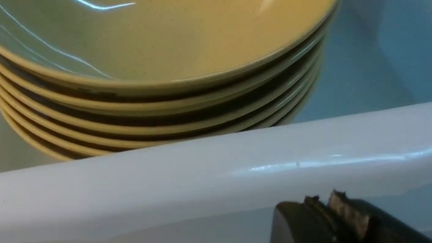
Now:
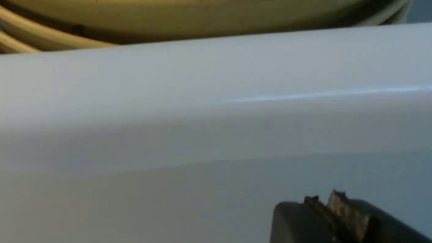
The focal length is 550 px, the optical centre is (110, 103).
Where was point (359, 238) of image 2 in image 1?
on the gripper
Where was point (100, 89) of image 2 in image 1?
[109, 191]
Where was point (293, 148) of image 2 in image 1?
[223, 215]
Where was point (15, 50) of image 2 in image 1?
[43, 127]
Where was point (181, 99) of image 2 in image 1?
[157, 196]
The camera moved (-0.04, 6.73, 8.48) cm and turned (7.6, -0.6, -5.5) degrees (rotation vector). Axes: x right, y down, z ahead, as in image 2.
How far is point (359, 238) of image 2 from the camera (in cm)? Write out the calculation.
In image 1: it moves with the camera, so can't triangulate
Depth: about 9.9 cm
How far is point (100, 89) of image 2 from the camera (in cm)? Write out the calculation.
In image 1: (109, 191)
Lens distortion: small
With the camera's turn undone = (109, 191) rotated by (-7.6, 0.6, 5.5) degrees = (103, 268)
Shift in y = 268 - 89 = 179 px
Pixels from centre = 268 - 103 = 165 px
Depth = (focal length * move down - pixels from centre * move ahead) / shift = (550 * 6.73 - 165 * 8.48) / 179 = (3701.5 - 1399.2) / 179 = 2302.3 / 179 = 12.9 cm
